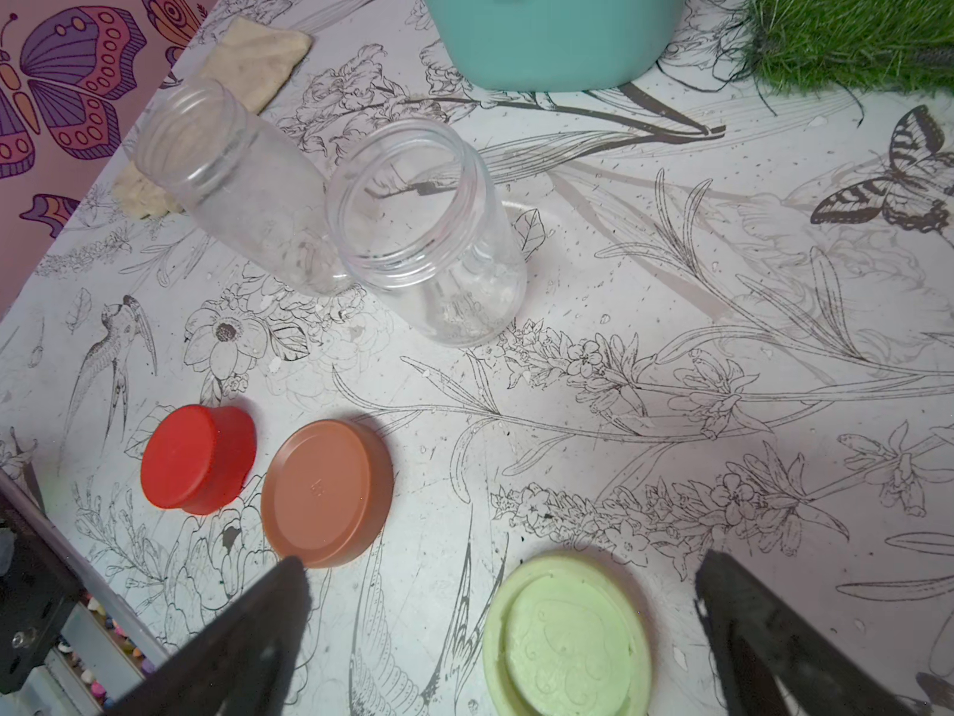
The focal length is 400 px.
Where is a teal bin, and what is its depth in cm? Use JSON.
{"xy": [526, 46], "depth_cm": 27.8}
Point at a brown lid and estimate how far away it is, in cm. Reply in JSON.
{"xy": [328, 488], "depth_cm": 24.6}
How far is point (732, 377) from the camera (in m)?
0.217
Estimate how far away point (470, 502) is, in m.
0.236
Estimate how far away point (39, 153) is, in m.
0.488
